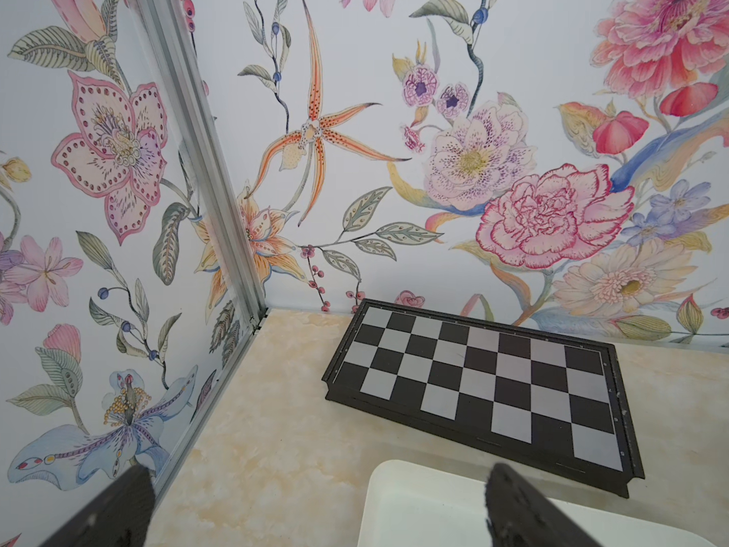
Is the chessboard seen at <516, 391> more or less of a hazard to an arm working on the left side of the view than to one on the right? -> less
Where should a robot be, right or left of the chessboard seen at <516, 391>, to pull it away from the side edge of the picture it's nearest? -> left
